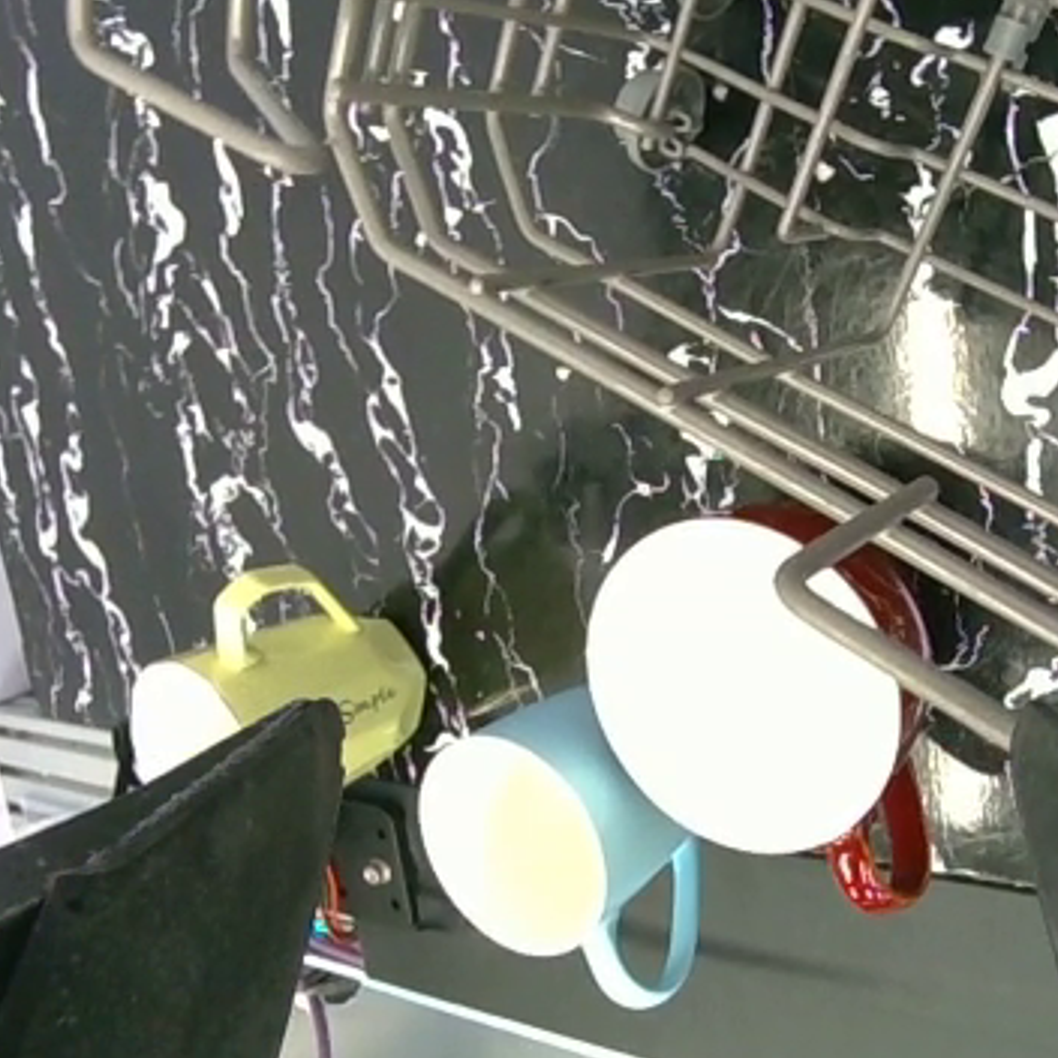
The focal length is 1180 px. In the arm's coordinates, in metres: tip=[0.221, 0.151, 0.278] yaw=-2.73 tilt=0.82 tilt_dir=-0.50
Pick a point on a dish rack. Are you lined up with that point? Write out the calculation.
Dish rack: pixel (894, 515)
Spot straight below the gripper: (867, 614)
Error right in the image ~ -0.017 m, ignoring height (the point only appears right of the landing spot because of the viewpoint)
Error up in the image ~ 0.006 m
Image right, in the arm's axes = (cos(yaw), sin(yaw)) = (cos(-2.73), sin(-2.73)) = (-0.916, -0.400)
Image up, in the arm's axes = (-sin(yaw), cos(yaw)) = (0.400, -0.916)
Move = error right * image right + error up * image up = -0.017 * (-0.916, -0.400) + 0.006 * (0.400, -0.916) = (0.018, 0.001) m
New position = tip + move = (0.221, 0.151) + (0.018, 0.001) = (0.239, 0.152) m
Distance to move = sqrt(0.018**2 + 0.001**2) = 0.018 m
Lined up (within 0.02 m)? 0.018 < 0.02, so yes
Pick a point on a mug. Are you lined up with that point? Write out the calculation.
Mug: pixel (539, 828)
Spot straight below the gripper: (867, 614)
Error right in the image ~ -0.187 m
Error up in the image ~ -0.144 m
Image right, in the arm's axes = (cos(yaw), sin(yaw)) = (cos(-2.73), sin(-2.73)) = (-0.916, -0.400)
Image up, in the arm's axes = (-sin(yaw), cos(yaw)) = (0.400, -0.916)
Move = error right * image right + error up * image up = -0.187 * (-0.916, -0.400) + (-0.144) * (0.400, -0.916) = (0.114, 0.207) m
New position = tip + move = (0.221, 0.151) + (0.114, 0.207) = (0.335, 0.358) m
Distance to move = sqrt(0.114**2 + 0.207**2) = 0.236 m
Lined up (within 0.02 m)? 0.236 >= 0.02, so no
